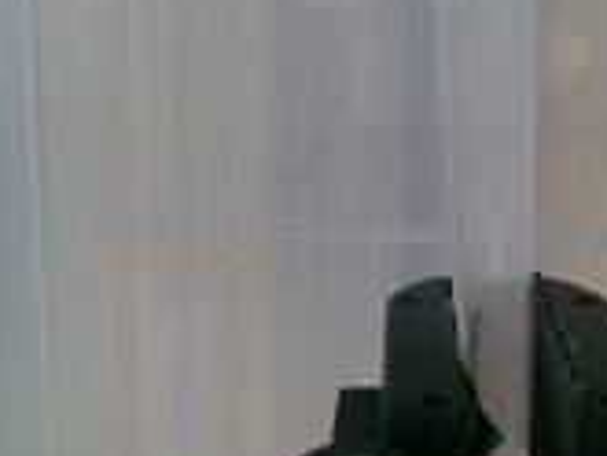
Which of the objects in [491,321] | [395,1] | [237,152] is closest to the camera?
[491,321]

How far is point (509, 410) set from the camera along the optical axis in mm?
103

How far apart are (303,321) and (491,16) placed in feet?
0.343

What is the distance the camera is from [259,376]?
201 mm

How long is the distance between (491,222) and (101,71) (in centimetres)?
14.3

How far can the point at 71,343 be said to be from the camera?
0.232 meters

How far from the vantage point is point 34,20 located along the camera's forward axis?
0.227 meters

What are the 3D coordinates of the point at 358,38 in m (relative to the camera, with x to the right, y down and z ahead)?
(0.013, -0.043, 0.185)

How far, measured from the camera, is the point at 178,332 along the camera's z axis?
0.215 meters

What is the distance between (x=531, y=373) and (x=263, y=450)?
114 millimetres

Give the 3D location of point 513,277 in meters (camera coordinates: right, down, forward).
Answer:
(0.028, 0.007, 0.105)

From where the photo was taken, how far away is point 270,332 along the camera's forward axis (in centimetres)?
19.9

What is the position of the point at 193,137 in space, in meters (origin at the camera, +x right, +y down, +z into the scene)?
(-0.027, -0.022, 0.211)

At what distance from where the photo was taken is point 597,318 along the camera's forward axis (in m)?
0.092

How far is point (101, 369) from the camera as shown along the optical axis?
22.8cm

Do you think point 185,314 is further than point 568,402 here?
Yes

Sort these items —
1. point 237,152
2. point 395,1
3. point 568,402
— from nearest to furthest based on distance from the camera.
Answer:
point 568,402 < point 395,1 < point 237,152

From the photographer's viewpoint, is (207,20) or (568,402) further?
(207,20)

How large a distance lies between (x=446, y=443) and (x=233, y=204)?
0.135m

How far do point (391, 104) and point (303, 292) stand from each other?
1.92 inches

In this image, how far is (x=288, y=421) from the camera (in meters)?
0.196

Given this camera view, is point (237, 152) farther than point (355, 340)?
Yes

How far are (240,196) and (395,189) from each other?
44 mm
